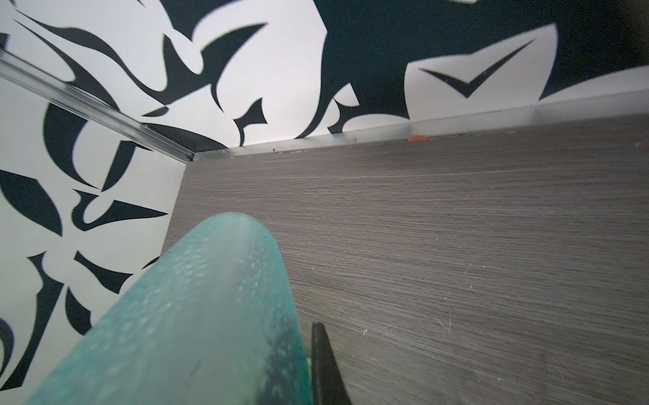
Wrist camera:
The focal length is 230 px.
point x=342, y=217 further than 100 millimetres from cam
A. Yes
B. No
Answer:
A. Yes
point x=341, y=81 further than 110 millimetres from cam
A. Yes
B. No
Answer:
A. Yes
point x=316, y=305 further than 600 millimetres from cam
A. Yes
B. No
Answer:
B. No
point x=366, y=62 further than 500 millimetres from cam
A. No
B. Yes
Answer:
A. No
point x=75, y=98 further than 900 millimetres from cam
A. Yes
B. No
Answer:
B. No
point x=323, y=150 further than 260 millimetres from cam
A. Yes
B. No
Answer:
A. Yes
